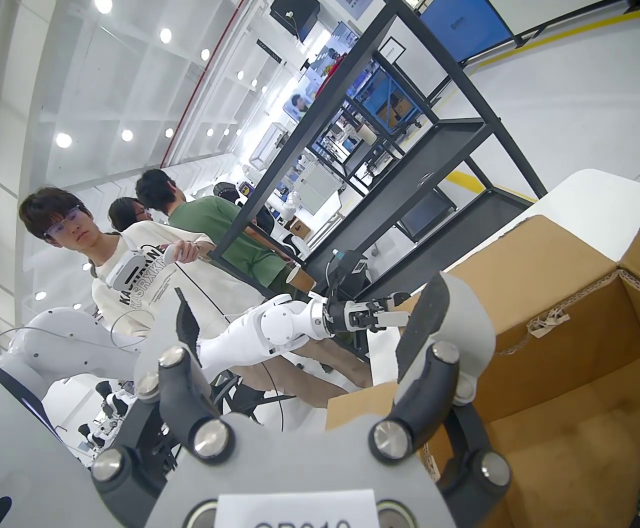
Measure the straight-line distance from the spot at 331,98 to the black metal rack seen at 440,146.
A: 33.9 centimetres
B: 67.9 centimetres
A: 33.9 centimetres

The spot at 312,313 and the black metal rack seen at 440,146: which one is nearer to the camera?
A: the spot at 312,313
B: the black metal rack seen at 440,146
A: the spot at 312,313

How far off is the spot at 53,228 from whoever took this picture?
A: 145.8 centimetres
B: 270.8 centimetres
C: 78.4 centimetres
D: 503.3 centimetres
C: 78.4 centimetres

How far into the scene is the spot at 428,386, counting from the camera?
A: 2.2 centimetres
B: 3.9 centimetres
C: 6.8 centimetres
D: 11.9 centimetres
C: 6.8 centimetres

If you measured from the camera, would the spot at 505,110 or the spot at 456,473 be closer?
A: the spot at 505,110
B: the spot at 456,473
B: the spot at 456,473

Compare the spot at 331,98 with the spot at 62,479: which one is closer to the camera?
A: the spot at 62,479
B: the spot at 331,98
A: the spot at 62,479

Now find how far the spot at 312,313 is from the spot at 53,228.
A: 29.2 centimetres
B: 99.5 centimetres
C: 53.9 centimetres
B: 99.5 centimetres

